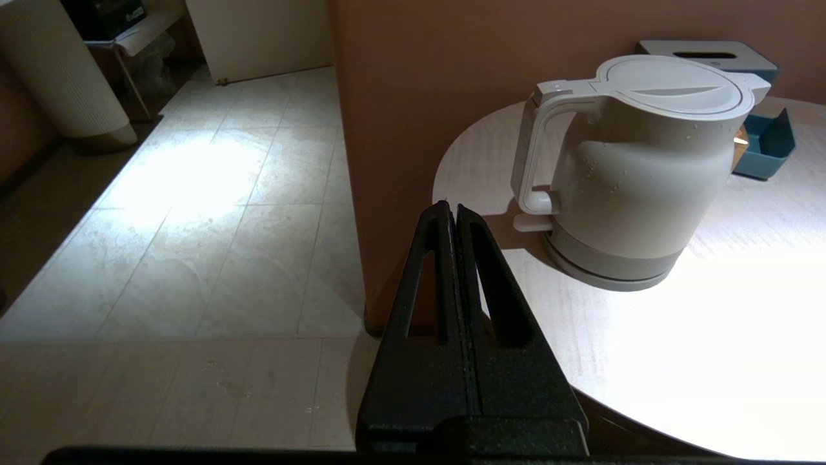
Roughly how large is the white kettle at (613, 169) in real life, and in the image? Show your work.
True span ≈ 21.4 cm
Endpoints: (567, 272), (665, 57)
Apparent span = sqrt((665 - 567)^2 + (272 - 57)^2) = 236 px
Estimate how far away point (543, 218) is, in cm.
43.1
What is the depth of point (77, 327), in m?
1.262
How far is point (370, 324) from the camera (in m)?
1.221
